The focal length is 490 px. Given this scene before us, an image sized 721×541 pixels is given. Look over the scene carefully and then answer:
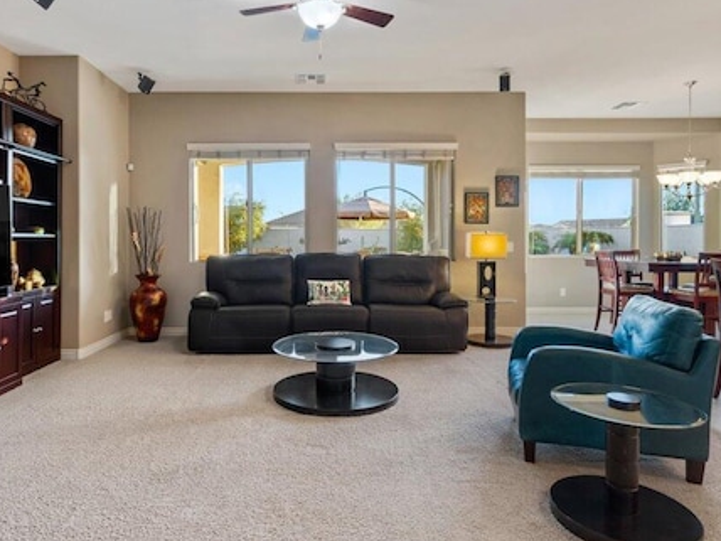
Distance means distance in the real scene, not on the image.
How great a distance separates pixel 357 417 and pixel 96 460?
62.1 inches

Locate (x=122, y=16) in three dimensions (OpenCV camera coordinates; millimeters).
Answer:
(-1887, -2008, 3703)

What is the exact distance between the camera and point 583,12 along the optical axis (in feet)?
12.7

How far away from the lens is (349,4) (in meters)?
3.31

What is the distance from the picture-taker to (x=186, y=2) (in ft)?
11.6

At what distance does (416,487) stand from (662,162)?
758 centimetres

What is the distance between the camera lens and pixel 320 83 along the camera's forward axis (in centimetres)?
560

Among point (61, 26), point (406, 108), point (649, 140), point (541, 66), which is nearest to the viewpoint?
point (61, 26)

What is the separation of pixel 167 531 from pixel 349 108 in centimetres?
507

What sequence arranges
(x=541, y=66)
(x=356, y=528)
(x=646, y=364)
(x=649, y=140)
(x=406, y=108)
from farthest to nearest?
(x=649, y=140)
(x=406, y=108)
(x=541, y=66)
(x=646, y=364)
(x=356, y=528)

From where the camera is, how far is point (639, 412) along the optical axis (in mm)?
2129

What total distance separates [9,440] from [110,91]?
395 centimetres

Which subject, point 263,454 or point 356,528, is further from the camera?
point 263,454

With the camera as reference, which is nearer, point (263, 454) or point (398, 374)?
point (263, 454)

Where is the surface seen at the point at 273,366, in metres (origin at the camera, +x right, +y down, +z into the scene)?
(-0.82, 0.89, 4.56)

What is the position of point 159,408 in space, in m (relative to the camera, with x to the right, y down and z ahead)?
(-1.44, 0.98, 3.44)

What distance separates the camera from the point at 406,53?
4.67 metres

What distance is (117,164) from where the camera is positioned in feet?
18.0

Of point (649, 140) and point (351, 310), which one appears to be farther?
point (649, 140)

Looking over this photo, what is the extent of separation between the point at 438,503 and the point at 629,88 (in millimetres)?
5540

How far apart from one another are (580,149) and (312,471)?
23.7 feet

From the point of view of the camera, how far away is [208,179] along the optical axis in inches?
238

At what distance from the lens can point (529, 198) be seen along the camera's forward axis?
26.3 feet
